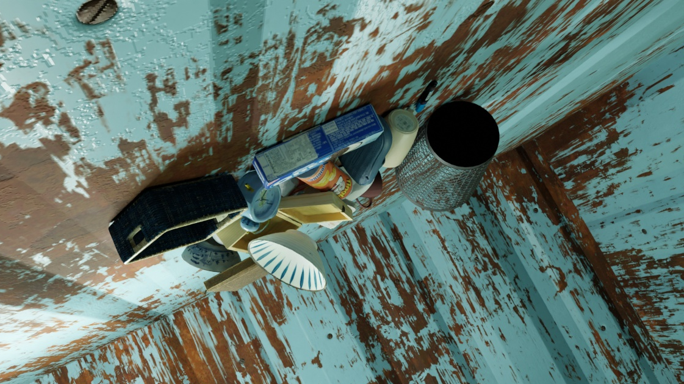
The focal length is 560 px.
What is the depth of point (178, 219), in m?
0.896
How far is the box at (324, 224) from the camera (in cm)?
141.9
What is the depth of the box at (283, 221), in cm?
122.1
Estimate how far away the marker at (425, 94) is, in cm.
108.5
